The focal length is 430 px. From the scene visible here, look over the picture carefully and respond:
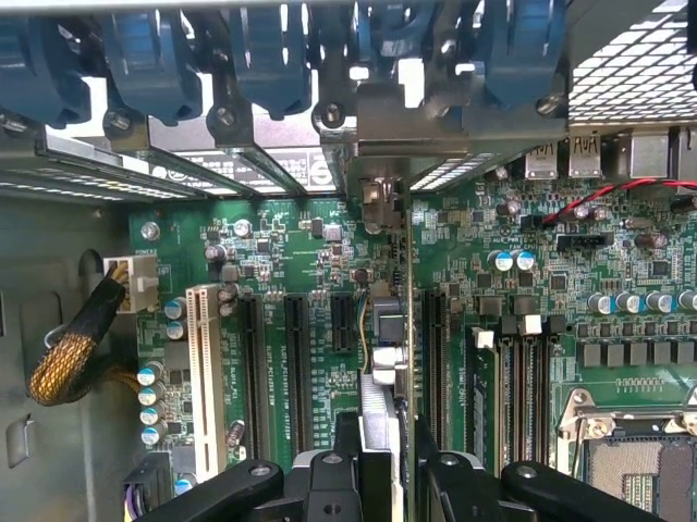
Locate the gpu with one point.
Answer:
(389,326)

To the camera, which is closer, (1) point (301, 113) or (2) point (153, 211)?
(1) point (301, 113)

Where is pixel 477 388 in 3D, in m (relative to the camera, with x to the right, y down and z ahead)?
(0.057, 0.054, 0.188)

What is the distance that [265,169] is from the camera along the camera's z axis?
0.116 m

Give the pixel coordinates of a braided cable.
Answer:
(71, 359)

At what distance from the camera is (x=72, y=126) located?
81 mm

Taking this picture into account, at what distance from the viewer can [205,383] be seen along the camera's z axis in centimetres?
18.7

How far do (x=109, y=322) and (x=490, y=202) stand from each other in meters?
0.158

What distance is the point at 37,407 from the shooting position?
14.6cm

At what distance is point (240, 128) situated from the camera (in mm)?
83

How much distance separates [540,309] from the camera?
0.194 meters

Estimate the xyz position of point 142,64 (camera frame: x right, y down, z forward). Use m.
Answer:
(-0.033, -0.032, 0.068)

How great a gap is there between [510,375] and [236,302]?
0.128m

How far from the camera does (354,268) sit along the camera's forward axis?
0.194 meters

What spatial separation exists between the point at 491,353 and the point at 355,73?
0.408ft

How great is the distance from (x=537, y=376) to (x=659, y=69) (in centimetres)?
13.4

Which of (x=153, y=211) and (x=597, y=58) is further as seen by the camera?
(x=153, y=211)

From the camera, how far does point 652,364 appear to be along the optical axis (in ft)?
0.639

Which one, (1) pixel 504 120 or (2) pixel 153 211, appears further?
(2) pixel 153 211
